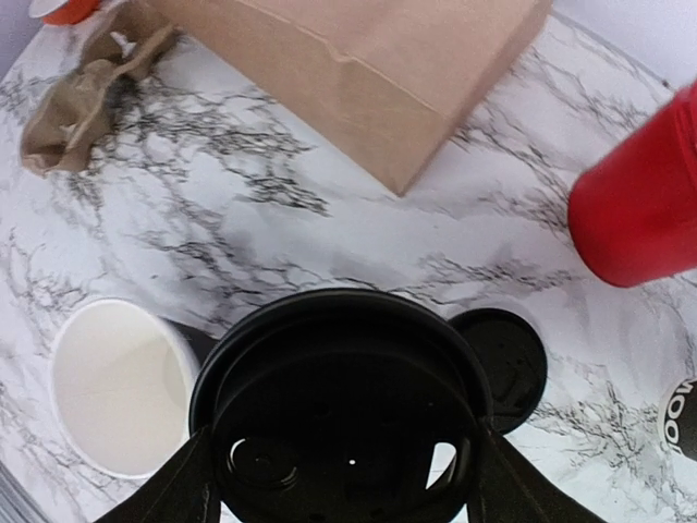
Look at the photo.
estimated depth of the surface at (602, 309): 0.242 m.
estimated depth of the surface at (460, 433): 0.085 m.
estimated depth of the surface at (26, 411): 0.253 m.
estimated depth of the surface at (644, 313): 0.238 m.
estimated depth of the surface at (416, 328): 0.097 m.
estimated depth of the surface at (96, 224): 0.285 m.
